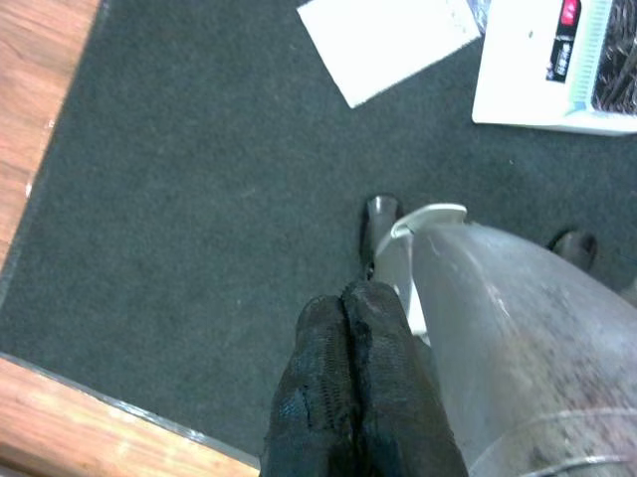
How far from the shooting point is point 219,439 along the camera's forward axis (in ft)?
2.31

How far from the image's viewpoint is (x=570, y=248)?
0.64 meters

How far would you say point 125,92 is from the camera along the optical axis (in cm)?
65.6

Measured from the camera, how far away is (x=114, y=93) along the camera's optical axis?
25.86 inches

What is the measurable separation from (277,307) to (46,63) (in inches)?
22.28

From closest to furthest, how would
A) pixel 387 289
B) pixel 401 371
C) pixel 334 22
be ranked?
pixel 401 371
pixel 387 289
pixel 334 22

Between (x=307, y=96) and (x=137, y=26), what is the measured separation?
294mm

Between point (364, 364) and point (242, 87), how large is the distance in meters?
0.65

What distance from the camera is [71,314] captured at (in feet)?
2.29

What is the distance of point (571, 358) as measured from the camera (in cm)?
11.9

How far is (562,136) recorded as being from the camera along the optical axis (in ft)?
2.07

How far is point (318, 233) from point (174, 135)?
28.4cm

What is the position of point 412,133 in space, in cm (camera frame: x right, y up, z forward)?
(14.5, 16.4, 63.9)

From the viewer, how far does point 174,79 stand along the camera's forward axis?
2.127 ft

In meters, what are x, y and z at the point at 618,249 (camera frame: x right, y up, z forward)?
(0.477, -0.020, 0.643)

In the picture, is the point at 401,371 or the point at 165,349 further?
the point at 165,349

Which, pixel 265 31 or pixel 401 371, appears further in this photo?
pixel 265 31

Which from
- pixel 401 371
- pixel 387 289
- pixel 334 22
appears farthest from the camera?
pixel 334 22

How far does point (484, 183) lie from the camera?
2.102 feet

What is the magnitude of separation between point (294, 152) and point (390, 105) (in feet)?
0.55

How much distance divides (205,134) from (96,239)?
0.26 meters

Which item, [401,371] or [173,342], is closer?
[401,371]

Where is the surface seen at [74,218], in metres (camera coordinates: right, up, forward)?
(-0.418, 0.033, 0.682)
